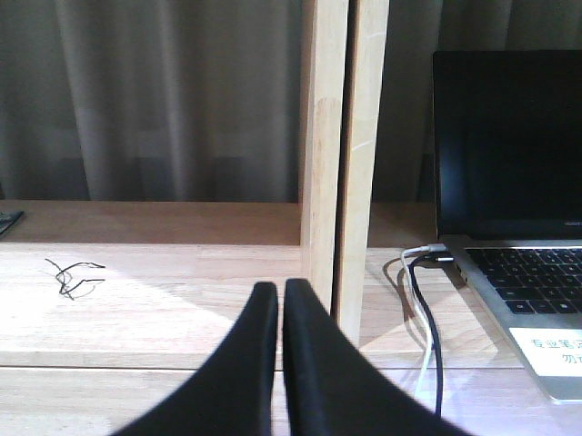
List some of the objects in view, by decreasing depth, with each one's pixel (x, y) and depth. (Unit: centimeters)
- gray curtain: [197, 100], 64.8 cm
- gray curtain: [416, 28], 61.0 cm
- silver laptop: [508, 124], 51.9 cm
- black wire: [64, 277], 44.6 cm
- black wire: [436, 343], 36.2 cm
- wooden post: [370, 16], 26.6 cm

